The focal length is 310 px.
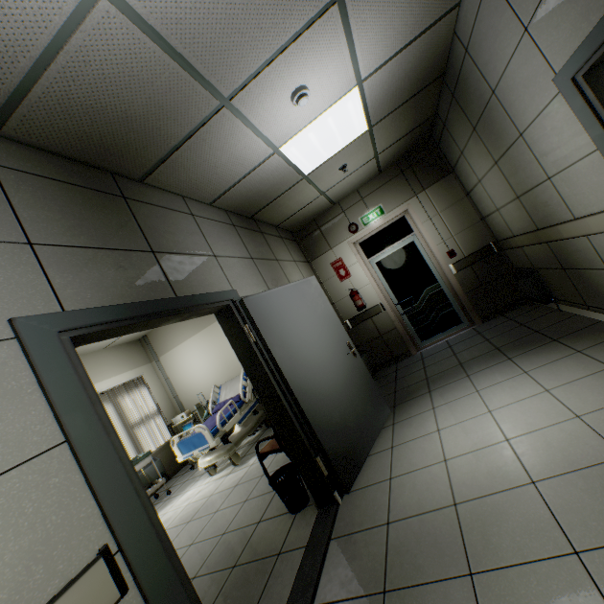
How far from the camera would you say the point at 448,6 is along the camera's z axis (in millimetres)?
2565

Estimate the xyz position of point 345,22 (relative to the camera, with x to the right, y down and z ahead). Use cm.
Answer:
(31, -202, 220)

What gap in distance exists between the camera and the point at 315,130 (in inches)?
129

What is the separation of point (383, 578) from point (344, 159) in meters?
4.42

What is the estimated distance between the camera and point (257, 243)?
428cm

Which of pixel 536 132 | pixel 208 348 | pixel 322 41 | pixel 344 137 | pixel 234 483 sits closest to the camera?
pixel 322 41

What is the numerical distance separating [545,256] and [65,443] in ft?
16.0

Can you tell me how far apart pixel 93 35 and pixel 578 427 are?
3.72 metres

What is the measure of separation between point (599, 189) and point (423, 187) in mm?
3447

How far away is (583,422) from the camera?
216 centimetres

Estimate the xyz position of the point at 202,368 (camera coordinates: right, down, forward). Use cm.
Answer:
(-241, 161, 746)

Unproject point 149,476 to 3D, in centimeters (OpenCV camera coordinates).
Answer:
(-316, 362, 637)

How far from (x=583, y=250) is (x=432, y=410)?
86.1 inches

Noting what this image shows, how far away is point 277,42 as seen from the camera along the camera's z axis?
2.05m

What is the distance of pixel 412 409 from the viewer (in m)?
3.74

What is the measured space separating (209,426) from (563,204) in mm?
5615

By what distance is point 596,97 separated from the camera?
1909 mm

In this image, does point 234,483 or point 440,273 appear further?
point 440,273

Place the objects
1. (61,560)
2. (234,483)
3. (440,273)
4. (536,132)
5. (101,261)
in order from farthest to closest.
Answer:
1. (440,273)
2. (234,483)
3. (536,132)
4. (101,261)
5. (61,560)

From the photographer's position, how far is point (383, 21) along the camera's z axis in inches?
92.7

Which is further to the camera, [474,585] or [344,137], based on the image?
[344,137]

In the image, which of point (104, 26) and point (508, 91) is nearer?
point (104, 26)

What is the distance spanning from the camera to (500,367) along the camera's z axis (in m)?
3.56
